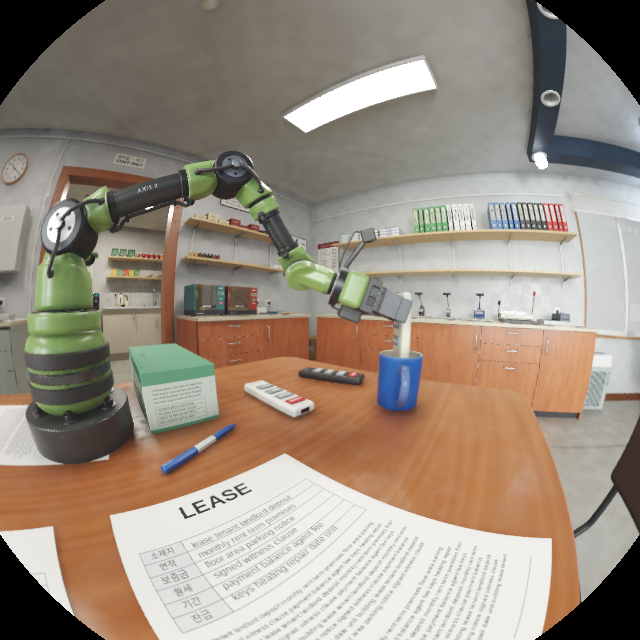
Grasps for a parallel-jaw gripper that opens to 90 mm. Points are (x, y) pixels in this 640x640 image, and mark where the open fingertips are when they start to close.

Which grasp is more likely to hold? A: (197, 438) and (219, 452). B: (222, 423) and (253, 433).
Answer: A

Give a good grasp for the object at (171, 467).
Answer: [[187, 441], [216, 457]]

